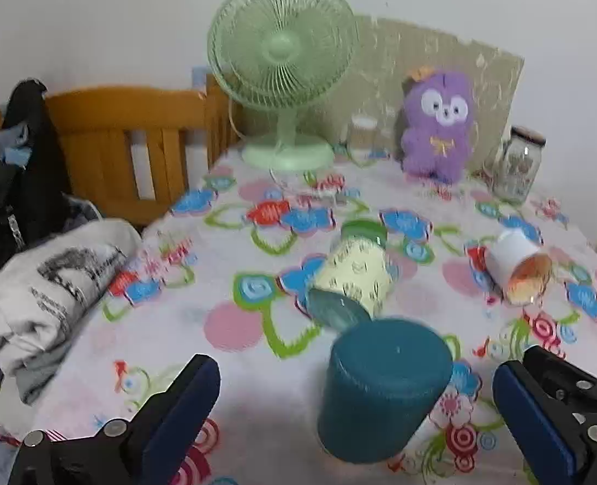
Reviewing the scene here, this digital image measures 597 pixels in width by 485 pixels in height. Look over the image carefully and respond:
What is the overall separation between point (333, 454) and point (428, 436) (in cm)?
7.4

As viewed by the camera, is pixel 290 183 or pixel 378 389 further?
pixel 290 183

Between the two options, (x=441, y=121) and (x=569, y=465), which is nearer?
(x=569, y=465)

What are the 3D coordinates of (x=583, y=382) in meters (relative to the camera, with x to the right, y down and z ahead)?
(0.111, 0.056, 0.088)

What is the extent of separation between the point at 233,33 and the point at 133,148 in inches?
18.55

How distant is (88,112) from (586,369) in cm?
105.0

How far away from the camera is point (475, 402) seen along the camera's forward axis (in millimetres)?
227

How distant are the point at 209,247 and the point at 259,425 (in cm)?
22.1

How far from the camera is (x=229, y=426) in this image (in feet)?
0.70

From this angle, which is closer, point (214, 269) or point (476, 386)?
point (476, 386)

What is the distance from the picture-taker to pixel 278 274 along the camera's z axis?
353mm

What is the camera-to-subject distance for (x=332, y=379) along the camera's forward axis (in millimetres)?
155

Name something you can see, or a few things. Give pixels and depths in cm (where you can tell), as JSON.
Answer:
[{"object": "teal cup", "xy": [384, 389], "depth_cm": 13.5}, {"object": "green fan", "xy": [283, 67], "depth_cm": 42.3}, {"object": "green cap", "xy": [364, 230]}, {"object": "purple plush", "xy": [436, 127], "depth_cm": 54.0}, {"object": "white cup", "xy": [518, 264], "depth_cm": 29.6}, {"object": "glass jar", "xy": [518, 163]}]

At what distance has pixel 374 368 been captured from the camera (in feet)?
0.47

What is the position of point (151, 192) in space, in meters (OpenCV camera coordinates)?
(-0.388, -0.131, 0.815)

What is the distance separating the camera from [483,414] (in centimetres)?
21.6

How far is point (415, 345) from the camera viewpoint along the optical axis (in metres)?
0.15

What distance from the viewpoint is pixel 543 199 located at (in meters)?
0.58
